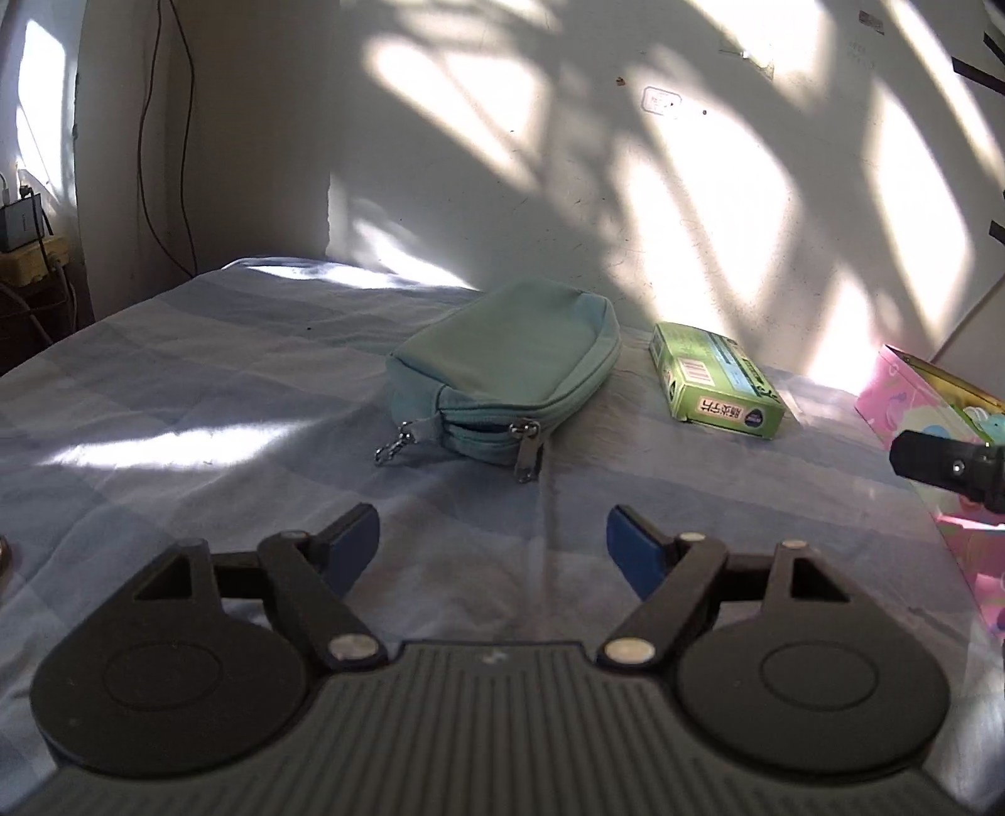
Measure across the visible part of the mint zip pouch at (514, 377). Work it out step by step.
Actual span ≈ 11.6 cm
Edges: (387, 362), (597, 388)
Apparent span = √((597 − 387)² + (388 − 362)²) = 212 px
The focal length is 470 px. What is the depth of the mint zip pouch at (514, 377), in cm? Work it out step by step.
Distance = focal length × actual span / apparent span = 470 × 11.6 / 212 = 25.7 cm
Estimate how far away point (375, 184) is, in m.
0.427
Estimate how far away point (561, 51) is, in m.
0.323
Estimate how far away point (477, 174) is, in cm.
40.2
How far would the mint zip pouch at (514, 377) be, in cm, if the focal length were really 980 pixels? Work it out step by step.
Distance = focal length × actual span / apparent span = 980 × 11.6 / 212 = 53.6 cm
